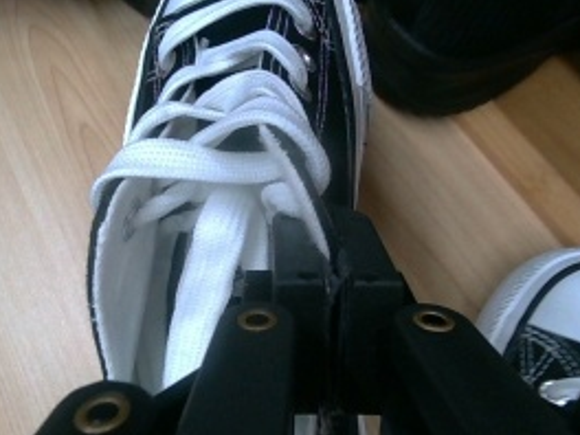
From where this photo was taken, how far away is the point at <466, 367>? Measured from the camera, the point at <466, 367> is 2.5 inches away.
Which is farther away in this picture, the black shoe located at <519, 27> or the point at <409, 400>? Ranking the black shoe located at <519, 27> and the point at <409, 400> by depth, the farther comes out as the black shoe located at <519, 27>.
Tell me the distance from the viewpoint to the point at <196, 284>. From where the picture was taken, the point at <196, 284> is about 4.3 inches away.
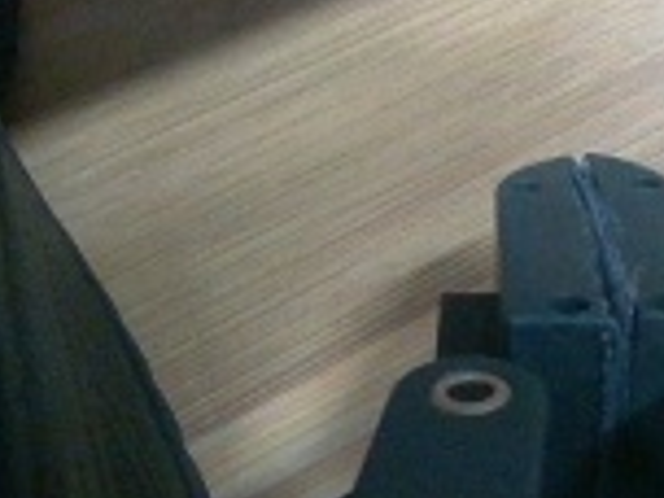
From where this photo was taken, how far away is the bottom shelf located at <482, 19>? Measured from the camera, the bottom shelf located at <482, 19> is 5.8 inches away.
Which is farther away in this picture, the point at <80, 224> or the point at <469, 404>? Ranking the point at <80, 224> and the point at <469, 404> by depth, the farther comes out as the point at <80, 224>.
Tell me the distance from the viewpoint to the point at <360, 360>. From where the picture was taken, the point at <360, 360> is about 4.5 inches away.
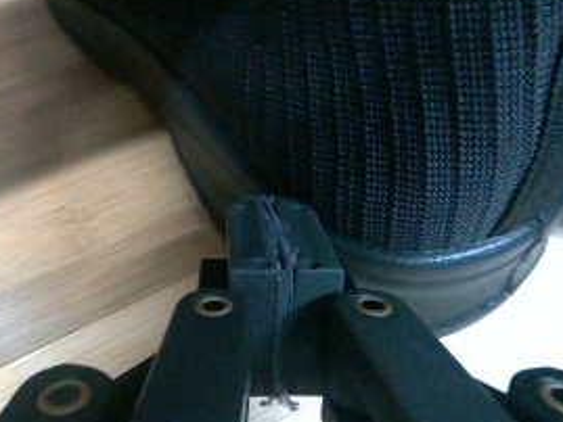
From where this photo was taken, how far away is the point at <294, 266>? Measured from the camera, the point at <294, 266> is 3.1 inches away.
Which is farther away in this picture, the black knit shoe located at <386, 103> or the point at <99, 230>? Ranking the black knit shoe located at <386, 103> and the point at <99, 230> by depth, the farther comes out as the point at <99, 230>.
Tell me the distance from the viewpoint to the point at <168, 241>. From where the picture was taken, the point at <168, 241> is about 5.6 inches away.
